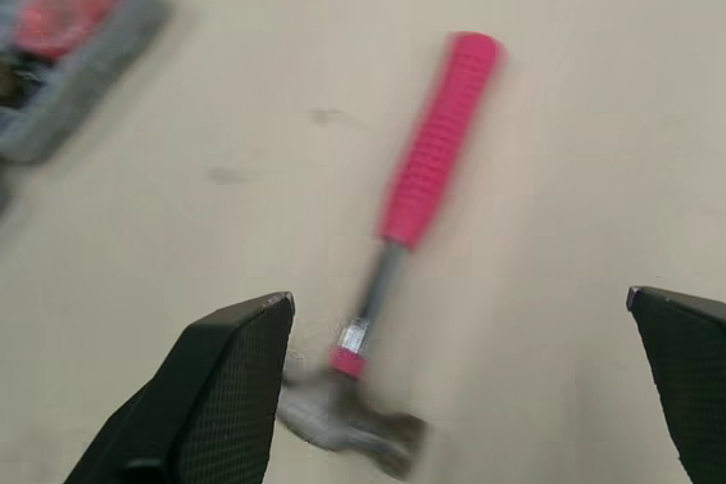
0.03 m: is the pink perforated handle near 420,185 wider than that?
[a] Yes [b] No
[b]
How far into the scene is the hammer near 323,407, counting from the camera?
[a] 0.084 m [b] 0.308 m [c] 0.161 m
[c]
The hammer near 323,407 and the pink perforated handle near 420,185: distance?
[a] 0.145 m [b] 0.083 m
[b]
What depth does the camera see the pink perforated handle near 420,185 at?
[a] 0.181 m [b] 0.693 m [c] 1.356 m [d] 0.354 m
[a]
